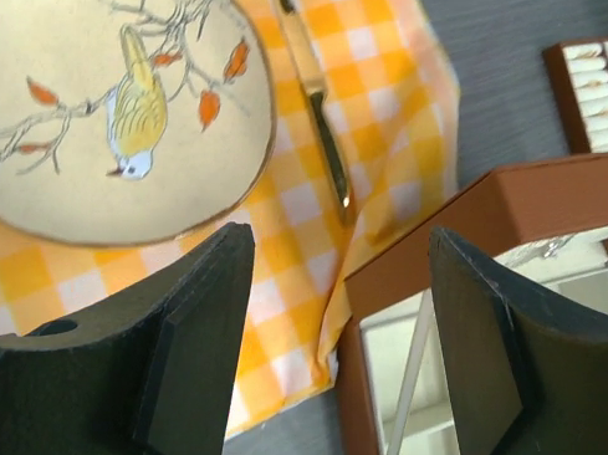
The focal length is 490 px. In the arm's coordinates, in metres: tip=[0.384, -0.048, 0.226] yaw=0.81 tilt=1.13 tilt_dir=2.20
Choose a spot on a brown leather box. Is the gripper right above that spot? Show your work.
Brown leather box: at (604, 206)
Where the gripper would land: (237, 262)
Offset right in the image ≈ 0.102 m
Offset up in the image ≈ 0.013 m
Image right, in the arm's axes = (cos(yaw), sin(yaw)) = (cos(0.81), sin(0.81)) = (0.689, 0.724)
Image up, in the arm's axes = (-sin(yaw), cos(yaw)) = (-0.724, 0.689)
Move = offset right × image right + offset up × image up = 0.102 × (0.689, 0.724) + 0.013 × (-0.724, 0.689) = (0.061, 0.083) m
New position = tip + move = (0.384, -0.048) + (0.061, 0.083) = (0.445, 0.035) m
Length of the move = √(0.061² + 0.083²) = 0.103 m
Lined up (within 0.02 m)? 0.103 ≥ 0.02, so no
